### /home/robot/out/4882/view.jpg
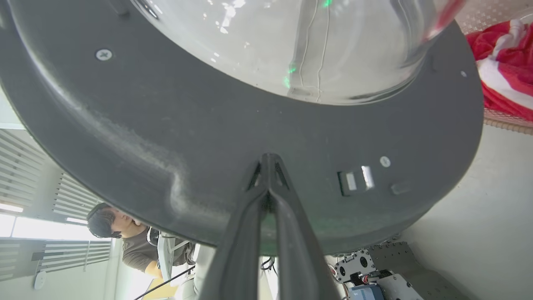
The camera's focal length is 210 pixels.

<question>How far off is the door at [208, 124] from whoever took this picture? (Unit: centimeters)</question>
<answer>roughly 13.6 centimetres</answer>
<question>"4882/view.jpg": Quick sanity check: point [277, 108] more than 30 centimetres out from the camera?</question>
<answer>no</answer>
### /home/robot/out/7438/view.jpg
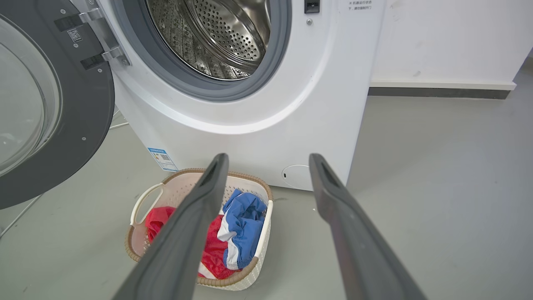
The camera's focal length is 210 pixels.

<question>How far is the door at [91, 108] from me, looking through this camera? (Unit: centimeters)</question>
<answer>roughly 42.9 centimetres</answer>
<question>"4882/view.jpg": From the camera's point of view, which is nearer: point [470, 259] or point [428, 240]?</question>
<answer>point [470, 259]</answer>
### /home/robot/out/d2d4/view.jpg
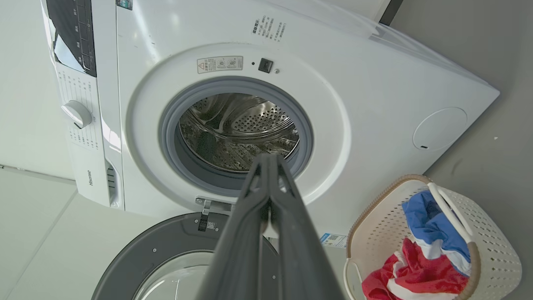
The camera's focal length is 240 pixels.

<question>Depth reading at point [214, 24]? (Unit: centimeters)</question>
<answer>roughly 36.2 centimetres</answer>
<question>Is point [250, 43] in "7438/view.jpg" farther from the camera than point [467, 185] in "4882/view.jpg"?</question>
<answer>yes</answer>
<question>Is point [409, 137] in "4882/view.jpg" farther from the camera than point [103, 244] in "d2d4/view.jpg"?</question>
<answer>no</answer>
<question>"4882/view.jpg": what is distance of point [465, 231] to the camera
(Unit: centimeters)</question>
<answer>roughly 44.1 centimetres</answer>
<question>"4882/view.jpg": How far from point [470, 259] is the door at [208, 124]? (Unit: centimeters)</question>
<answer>roughly 63.2 centimetres</answer>
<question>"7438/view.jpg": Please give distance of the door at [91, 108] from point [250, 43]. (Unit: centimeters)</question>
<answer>roughly 52.1 centimetres</answer>
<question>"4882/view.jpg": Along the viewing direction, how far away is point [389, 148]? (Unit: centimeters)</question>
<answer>roughly 16.8 centimetres</answer>
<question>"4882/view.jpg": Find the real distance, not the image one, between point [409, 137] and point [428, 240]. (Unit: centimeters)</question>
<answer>roughly 52.1 centimetres</answer>
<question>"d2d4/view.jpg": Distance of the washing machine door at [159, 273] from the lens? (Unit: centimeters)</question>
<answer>roughly 55.3 centimetres</answer>
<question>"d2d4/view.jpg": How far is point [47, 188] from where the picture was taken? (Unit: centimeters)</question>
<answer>roughly 111.8 centimetres</answer>
